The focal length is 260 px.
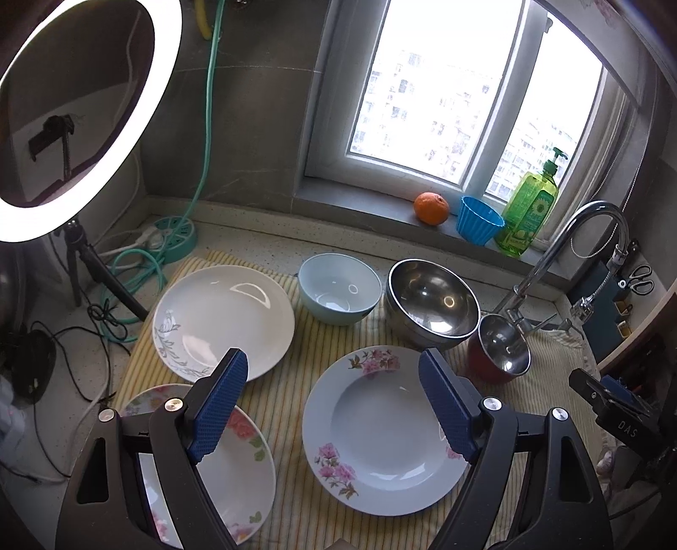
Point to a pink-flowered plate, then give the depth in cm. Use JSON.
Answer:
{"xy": [241, 466], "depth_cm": 19.5}

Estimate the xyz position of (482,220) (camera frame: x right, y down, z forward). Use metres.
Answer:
(0.297, -0.120, 0.449)

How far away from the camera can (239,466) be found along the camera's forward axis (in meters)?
0.195

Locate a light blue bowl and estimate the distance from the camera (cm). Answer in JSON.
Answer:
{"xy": [339, 288], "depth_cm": 36.7}

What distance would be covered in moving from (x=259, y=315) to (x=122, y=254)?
0.764 feet

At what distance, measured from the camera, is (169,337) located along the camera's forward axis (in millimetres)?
268

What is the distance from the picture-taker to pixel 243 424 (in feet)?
0.698

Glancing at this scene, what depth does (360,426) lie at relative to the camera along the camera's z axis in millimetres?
256

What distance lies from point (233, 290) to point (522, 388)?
48.7 cm

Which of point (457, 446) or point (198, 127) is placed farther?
point (198, 127)

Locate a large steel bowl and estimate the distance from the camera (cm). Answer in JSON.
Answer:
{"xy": [432, 301], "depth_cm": 37.1}

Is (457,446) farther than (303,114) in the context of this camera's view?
No

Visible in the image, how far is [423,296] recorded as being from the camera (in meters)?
0.374

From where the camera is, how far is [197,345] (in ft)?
0.919

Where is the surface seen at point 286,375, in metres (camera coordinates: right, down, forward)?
(-0.055, 0.109, 0.284)

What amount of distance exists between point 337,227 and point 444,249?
0.233 m

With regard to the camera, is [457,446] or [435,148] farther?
[435,148]

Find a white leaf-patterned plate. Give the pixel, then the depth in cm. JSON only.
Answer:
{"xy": [224, 322], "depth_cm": 31.2}

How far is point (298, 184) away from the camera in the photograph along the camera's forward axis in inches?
19.18

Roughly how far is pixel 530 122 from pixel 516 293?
0.468m

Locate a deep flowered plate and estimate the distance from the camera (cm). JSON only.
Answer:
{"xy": [381, 432], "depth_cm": 25.3}

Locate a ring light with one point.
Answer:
(85,106)

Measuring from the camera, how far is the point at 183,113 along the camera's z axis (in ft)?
1.127
